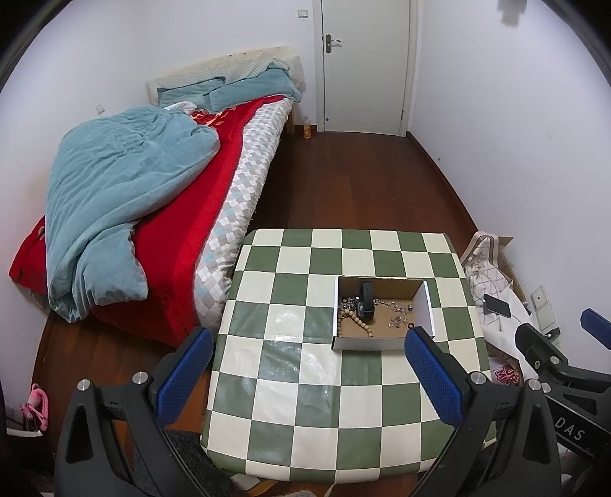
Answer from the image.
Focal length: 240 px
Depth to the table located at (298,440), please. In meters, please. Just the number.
0.302
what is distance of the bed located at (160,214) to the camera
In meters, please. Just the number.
0.585
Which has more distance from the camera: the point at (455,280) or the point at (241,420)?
point at (455,280)
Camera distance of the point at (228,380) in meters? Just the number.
0.369
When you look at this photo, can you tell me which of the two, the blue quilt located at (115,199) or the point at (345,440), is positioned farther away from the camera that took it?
blue quilt located at (115,199)
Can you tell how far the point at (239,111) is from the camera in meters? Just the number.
1.255
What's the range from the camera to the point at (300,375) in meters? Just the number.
0.378
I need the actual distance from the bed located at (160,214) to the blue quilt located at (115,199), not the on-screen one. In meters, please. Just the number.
0.156
